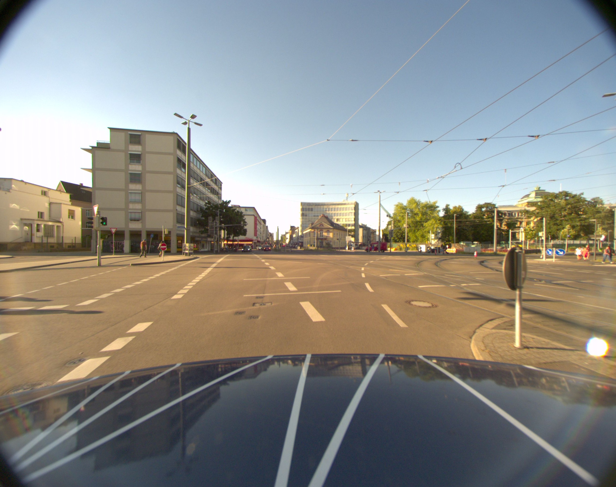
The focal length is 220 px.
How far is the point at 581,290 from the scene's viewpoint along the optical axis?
7985mm

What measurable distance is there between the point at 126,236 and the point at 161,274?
31090 millimetres

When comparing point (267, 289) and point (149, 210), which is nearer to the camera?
point (267, 289)

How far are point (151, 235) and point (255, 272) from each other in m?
29.1

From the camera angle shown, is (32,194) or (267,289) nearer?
(267,289)

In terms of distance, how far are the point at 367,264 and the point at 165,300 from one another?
14736 millimetres

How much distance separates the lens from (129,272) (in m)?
12.0

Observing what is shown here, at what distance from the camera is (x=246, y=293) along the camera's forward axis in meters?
7.38

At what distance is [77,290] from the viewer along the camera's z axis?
25.4 ft

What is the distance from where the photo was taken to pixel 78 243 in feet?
143

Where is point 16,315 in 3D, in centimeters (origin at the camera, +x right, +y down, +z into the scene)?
(-704, 166, 519)

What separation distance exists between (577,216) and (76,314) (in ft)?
424

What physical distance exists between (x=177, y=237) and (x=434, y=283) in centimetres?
4107

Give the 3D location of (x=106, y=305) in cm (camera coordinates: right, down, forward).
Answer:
(-566, 165, 605)

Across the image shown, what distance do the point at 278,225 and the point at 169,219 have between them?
87.2 ft

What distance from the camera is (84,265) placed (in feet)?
49.0

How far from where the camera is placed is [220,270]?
42.6ft

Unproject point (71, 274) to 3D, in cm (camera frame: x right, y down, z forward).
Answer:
(-1253, 149, 1138)

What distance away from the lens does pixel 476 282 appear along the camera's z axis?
31.4 ft

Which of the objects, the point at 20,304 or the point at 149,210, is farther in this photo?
the point at 149,210

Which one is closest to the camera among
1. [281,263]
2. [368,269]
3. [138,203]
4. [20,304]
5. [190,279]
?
[20,304]

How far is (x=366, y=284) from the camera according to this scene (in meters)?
9.00

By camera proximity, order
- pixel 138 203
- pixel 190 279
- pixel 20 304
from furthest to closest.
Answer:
pixel 138 203, pixel 190 279, pixel 20 304
